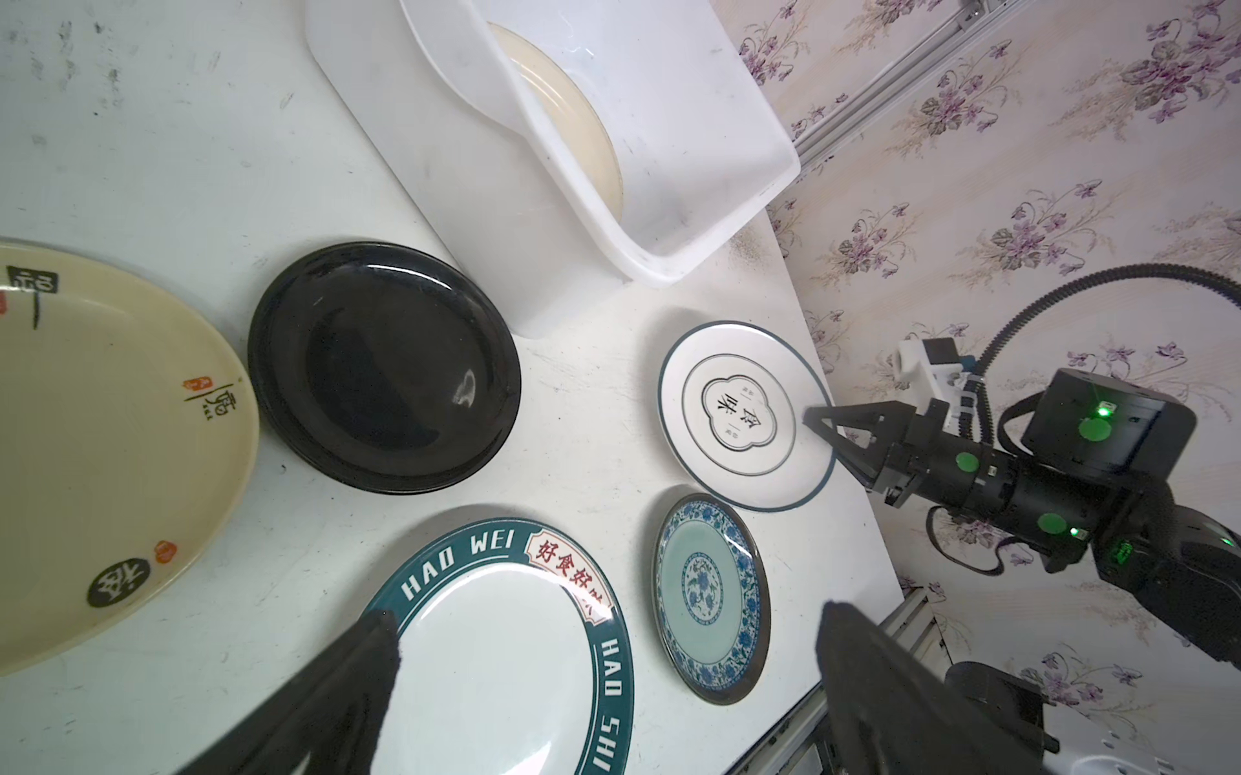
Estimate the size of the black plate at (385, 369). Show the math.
Real size ≈ 14.5 cm
Opposite edges: (321, 471), (446, 265)
Apparent size = sqrt((446 - 321)^2 + (471 - 265)^2) = 241 px
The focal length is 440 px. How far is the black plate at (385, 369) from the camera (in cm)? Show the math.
Distance = focal length * real size / apparent size = 440 * 14.5 / 241 = 26.5 cm
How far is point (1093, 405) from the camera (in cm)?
29.4
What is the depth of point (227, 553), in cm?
19.8
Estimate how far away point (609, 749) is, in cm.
26.7
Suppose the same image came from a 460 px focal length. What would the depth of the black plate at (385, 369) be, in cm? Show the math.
Distance = focal length * real size / apparent size = 460 * 14.5 / 241 = 27.7 cm
